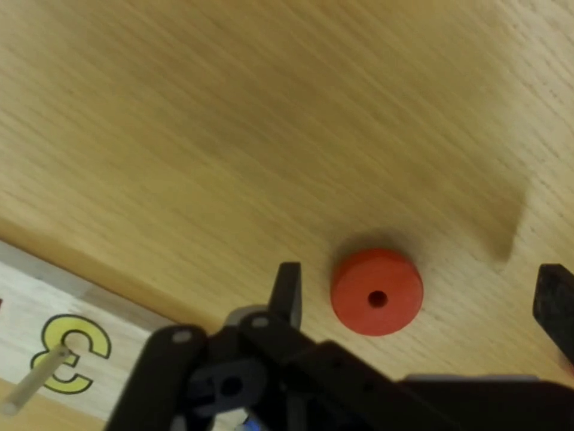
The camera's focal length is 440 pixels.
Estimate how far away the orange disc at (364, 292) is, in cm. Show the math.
Actual span ≈ 3.6 cm
Endpoints: (330, 292), (423, 292)
Span in the image = 423 - 330 = 93 px
Distance = focal length · actual span / span in the image = 440 · 3.6 / 93 = 17.0 cm
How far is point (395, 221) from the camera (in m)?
0.171
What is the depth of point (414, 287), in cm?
17.1
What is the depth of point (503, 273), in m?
0.180
